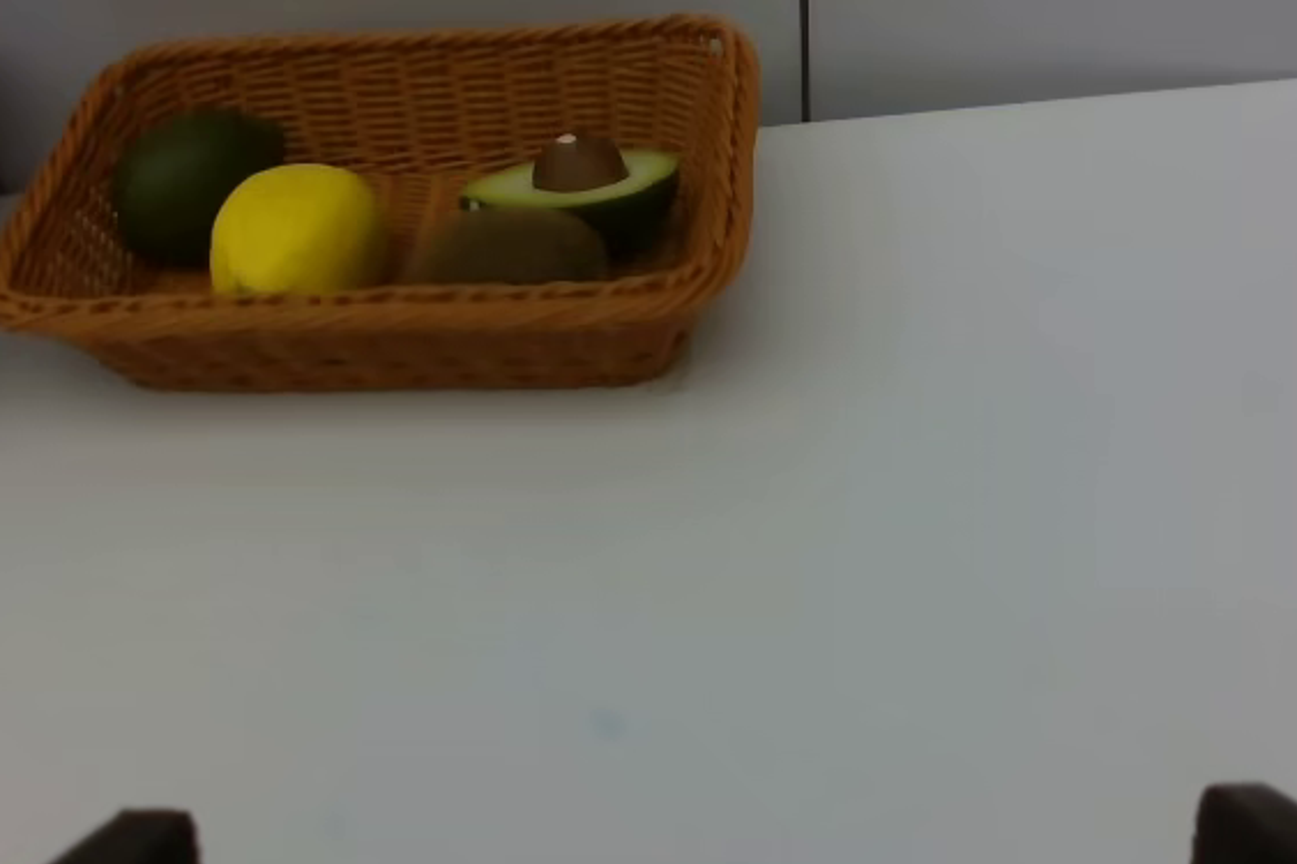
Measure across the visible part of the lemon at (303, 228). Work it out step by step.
Real span: about 6.6 cm
Edges: (215, 228), (383, 228)
Span in the image = 383 - 215 = 168 px
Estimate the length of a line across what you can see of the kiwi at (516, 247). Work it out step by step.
Real span: about 7.6 cm
Edges: (418, 247), (604, 247)
Span in the image = 604 - 418 = 186 px
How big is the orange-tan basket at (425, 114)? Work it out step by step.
Real span: about 30.3 cm
Edges: (2, 231), (752, 195)
Span in the image = sqrt((752 - 2)^2 + (231 - 195)^2) = 751 px
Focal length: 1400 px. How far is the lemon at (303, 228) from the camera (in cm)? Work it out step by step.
Distance from the camera = focal length * real span / span in the image = 1400 * 6.6 / 168 = 55.0 cm
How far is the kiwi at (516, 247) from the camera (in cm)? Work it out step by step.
Distance from the camera = focal length * real span / span in the image = 1400 * 7.6 / 186 = 57.2 cm
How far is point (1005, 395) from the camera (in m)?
0.539
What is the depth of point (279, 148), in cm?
66.7
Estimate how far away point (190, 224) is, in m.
0.626
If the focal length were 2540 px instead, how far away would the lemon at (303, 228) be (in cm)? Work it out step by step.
Distance from the camera = focal length * real span / span in the image = 2540 * 6.6 / 168 = 99.8 cm
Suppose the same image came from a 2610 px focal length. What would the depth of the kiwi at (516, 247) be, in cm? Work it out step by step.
Distance from the camera = focal length * real span / span in the image = 2610 * 7.6 / 186 = 106.6 cm
